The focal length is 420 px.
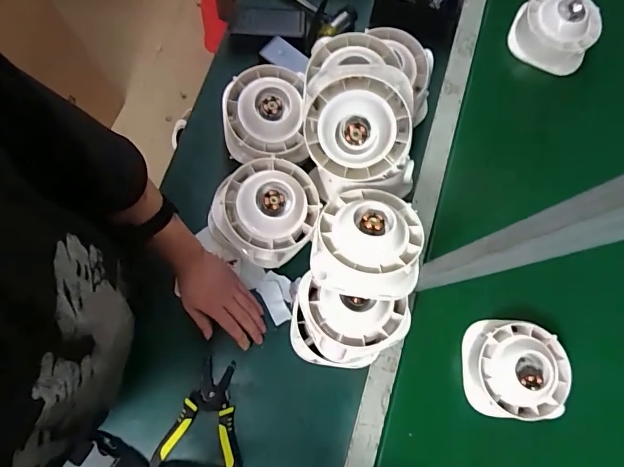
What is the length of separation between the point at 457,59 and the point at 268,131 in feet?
1.25

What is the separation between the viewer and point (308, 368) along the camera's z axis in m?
0.61

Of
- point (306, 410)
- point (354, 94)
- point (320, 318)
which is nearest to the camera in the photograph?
point (354, 94)

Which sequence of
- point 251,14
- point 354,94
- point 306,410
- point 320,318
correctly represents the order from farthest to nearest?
point 251,14, point 306,410, point 320,318, point 354,94

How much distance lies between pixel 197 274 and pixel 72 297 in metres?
0.23

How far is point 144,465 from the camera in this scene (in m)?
0.56

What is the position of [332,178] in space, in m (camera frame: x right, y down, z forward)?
(0.028, -0.077, 0.579)

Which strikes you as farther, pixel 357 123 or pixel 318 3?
pixel 318 3

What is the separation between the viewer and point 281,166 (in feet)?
1.88

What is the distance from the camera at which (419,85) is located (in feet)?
2.05

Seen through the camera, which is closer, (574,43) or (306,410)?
(306,410)

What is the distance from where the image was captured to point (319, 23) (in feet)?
2.36

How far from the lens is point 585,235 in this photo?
251 millimetres

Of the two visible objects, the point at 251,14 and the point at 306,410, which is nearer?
the point at 306,410

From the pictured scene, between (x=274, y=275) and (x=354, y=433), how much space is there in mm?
251

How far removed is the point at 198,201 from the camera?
27.62 inches

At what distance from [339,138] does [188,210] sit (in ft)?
1.06

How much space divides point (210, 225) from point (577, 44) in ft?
2.21

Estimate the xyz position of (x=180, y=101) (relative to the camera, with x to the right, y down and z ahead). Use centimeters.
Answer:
(-46.5, -47.0, 148.2)

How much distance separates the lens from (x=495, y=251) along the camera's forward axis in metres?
0.34

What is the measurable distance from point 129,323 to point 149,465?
0.21m

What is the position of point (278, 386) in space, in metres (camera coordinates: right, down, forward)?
(-0.048, 0.219, 0.601)

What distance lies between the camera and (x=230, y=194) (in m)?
0.59
